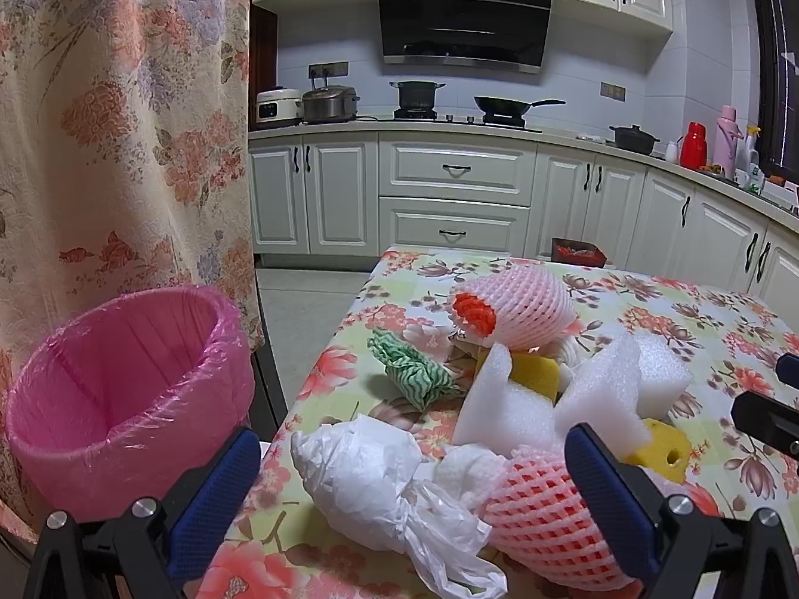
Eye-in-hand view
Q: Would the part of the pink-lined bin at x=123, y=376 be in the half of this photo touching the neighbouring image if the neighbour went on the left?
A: Yes.
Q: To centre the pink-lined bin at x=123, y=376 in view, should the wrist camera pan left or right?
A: Left.
